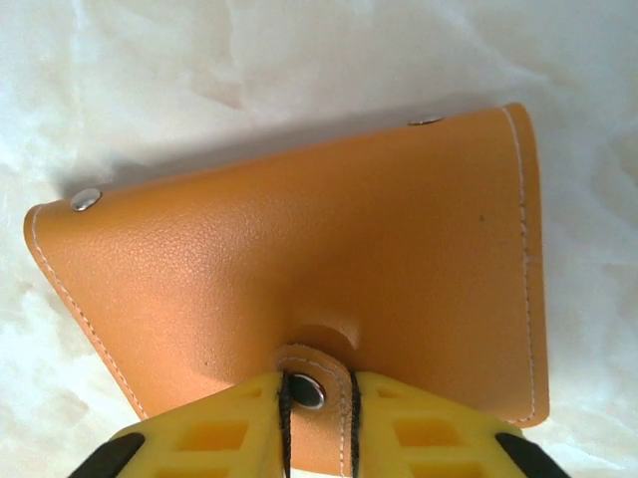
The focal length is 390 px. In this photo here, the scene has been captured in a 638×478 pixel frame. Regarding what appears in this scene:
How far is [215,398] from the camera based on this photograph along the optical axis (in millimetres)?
76

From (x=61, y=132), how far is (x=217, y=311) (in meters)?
0.054

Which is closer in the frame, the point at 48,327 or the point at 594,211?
the point at 594,211

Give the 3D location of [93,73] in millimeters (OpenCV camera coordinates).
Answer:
(-48, -36, 82)

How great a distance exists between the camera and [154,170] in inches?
3.53

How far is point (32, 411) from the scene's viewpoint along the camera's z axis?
0.128m

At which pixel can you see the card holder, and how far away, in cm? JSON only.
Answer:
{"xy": [299, 249], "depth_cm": 8.0}

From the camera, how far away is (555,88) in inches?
2.90

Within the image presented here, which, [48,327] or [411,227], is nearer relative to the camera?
[411,227]

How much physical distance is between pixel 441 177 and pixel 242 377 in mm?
65

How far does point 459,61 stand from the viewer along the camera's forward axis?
0.074 metres

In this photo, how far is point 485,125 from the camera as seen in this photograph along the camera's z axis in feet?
0.226

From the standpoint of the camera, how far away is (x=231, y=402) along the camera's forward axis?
0.243 ft

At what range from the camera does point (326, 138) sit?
0.271 feet

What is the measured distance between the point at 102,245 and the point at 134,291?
0.48 inches

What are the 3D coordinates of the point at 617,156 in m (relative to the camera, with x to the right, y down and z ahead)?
(0.059, -0.017, 0.077)

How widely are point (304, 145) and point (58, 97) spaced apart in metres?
0.056
